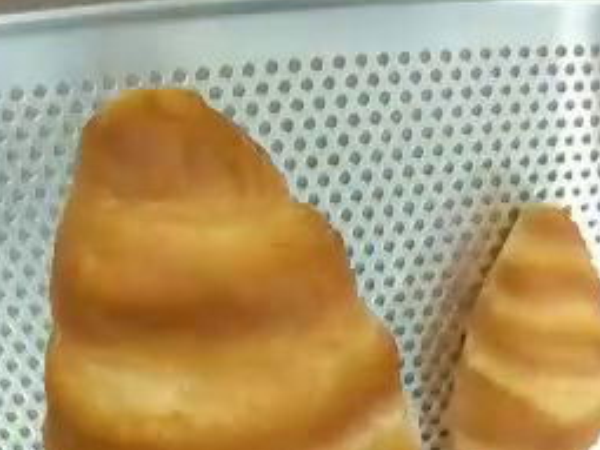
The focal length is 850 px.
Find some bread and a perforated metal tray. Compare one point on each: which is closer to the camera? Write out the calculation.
Bread: pixel (229, 429), depth: about 11.2 cm
Perforated metal tray: pixel (417, 109), depth: about 30.4 cm
Comparison: 11.2 < 30.4
Answer: bread
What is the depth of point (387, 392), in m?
0.124
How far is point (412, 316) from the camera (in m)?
0.329
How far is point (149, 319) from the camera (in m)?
0.112
